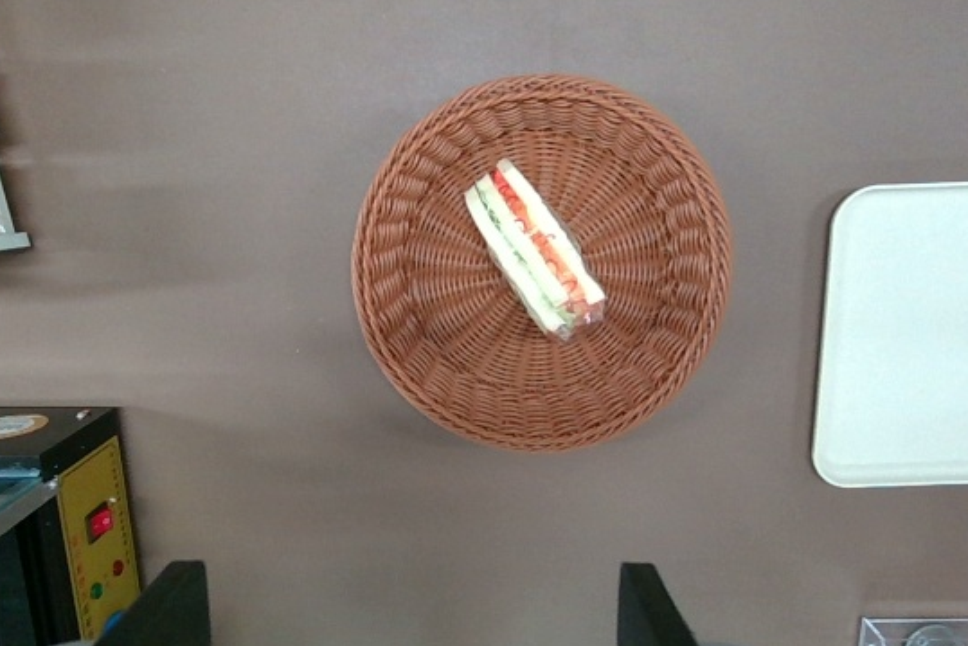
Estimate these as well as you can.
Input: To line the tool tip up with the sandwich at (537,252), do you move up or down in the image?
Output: Up
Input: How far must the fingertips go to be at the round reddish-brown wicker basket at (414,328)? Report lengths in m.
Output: About 0.439 metres
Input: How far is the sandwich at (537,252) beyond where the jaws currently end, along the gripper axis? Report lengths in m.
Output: About 0.347 metres
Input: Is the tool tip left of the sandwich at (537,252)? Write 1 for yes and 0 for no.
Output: 1
